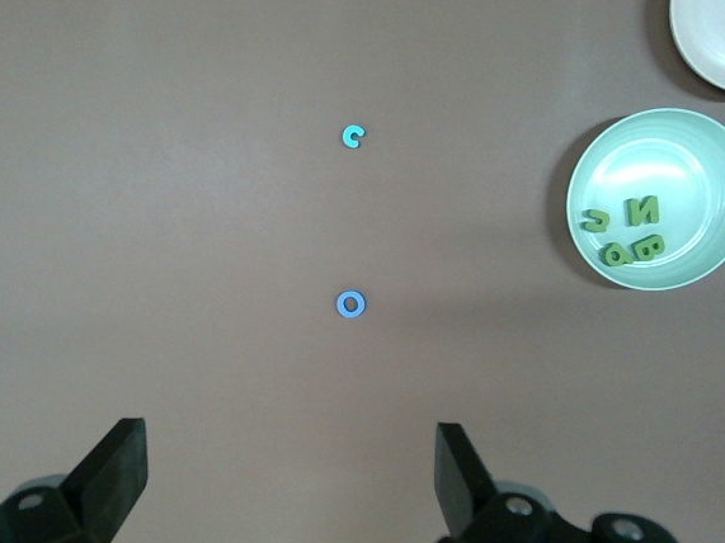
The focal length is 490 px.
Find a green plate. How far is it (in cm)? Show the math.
Position in the image: (646, 184)
Endpoints: (645, 111), (645, 289)
Size in the image = 289 - 111 = 178 px
Actual size ≈ 19.6 cm
Depth = focal length × actual size / size in the image = 490 × 19.6 / 178 = 54.0 cm
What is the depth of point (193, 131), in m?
0.58
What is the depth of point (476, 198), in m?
0.57
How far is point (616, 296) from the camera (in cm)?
57.3
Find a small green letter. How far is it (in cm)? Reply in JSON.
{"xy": [646, 209], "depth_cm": 54.7}
